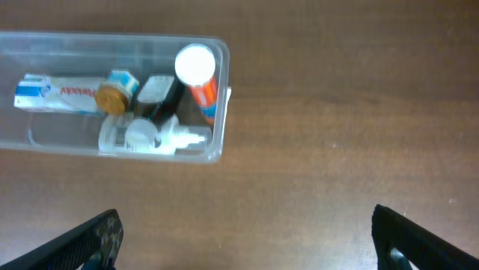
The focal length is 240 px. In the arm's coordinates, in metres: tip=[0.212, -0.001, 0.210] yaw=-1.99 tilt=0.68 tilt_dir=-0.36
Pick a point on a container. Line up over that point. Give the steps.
Container: pixel (57, 55)
Spot straight below the gripper: (247, 205)
Offset right in the picture ~ -0.241 m
Offset up in the picture ~ 0.184 m
Picture right, in the arm's axes = (cos(yaw), sin(yaw)) = (cos(-1.99), sin(-1.99)) = (-0.407, -0.913)
Picture up, in the arm's axes = (-sin(yaw), cos(yaw)) = (0.913, -0.407)
Move = offset right * picture right + offset up * picture up = -0.241 * (-0.407, -0.913) + 0.184 * (0.913, -0.407) = (0.266, 0.145) m
New position = tip + move = (0.212, -0.001) + (0.266, 0.145) = (0.478, 0.144) m
Length of the move = sqrt(0.266**2 + 0.145**2) = 0.303 m
Lined up to begin with (within 0.02 m)? 0.303 >= 0.02, so no
